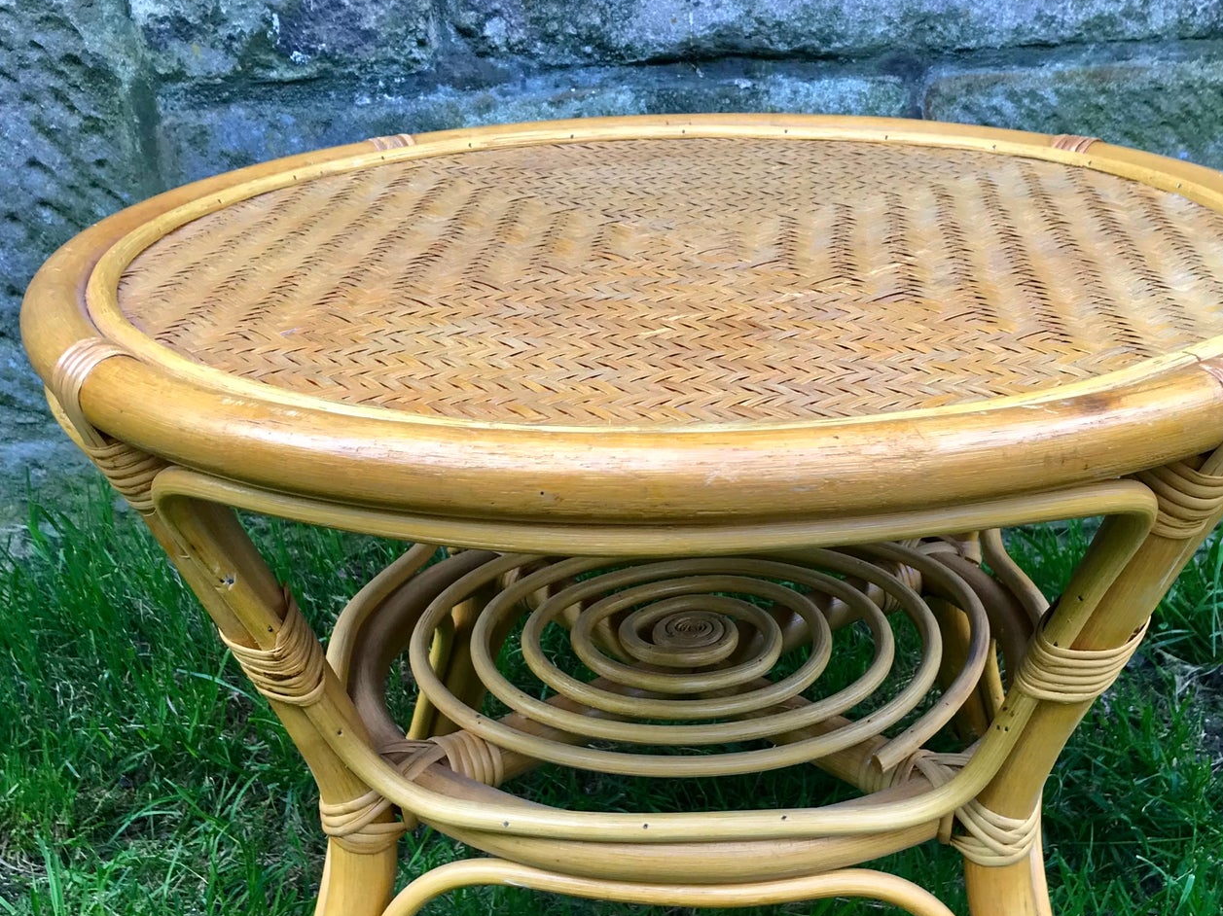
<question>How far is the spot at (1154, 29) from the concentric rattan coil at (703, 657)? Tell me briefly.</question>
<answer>roughly 74 cm</answer>
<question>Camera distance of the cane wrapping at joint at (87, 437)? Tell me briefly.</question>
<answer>Somewhere near 97 cm.</answer>
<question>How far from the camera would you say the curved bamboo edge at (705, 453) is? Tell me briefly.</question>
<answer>Approximately 85 cm.</answer>
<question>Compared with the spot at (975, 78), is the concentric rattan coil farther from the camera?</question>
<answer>no</answer>
